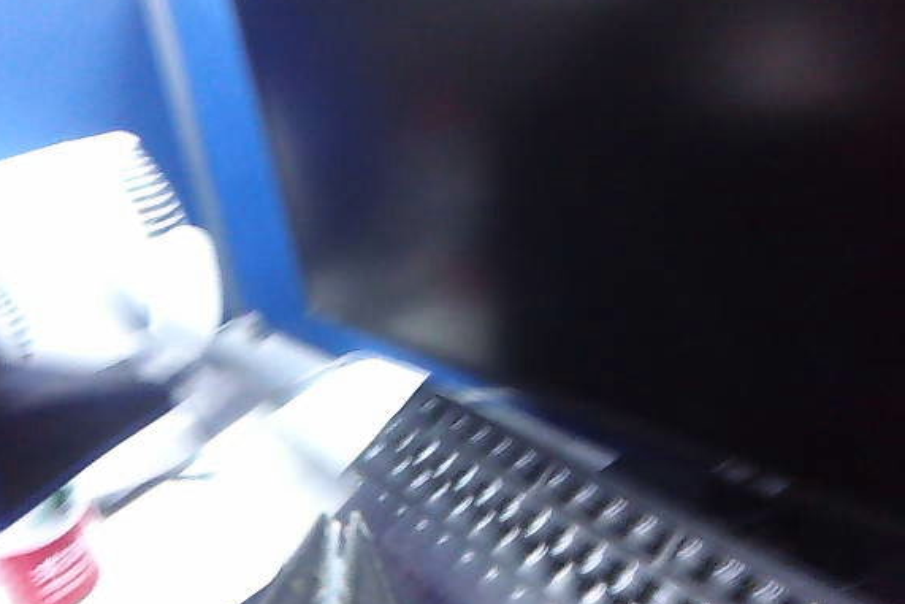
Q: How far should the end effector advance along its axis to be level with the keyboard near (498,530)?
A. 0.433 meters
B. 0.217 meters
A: B
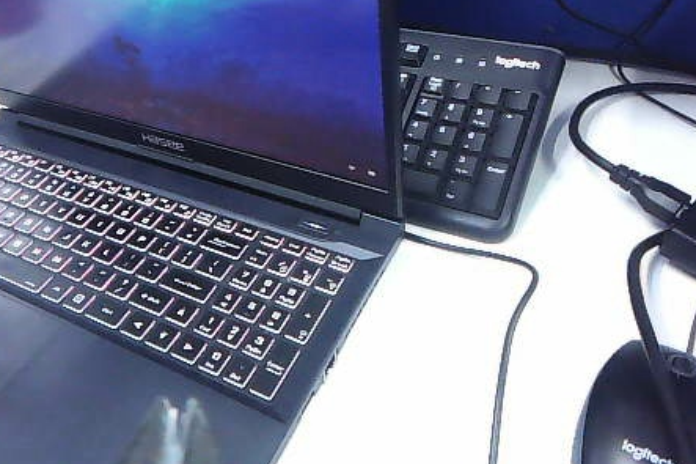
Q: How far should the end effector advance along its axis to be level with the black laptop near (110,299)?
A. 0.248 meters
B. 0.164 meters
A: A
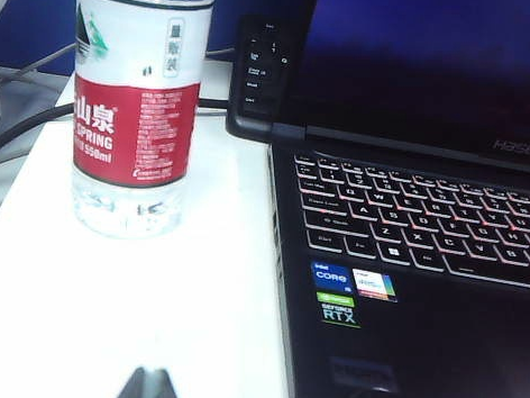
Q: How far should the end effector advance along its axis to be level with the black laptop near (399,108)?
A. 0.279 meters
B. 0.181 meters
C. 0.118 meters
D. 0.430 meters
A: A
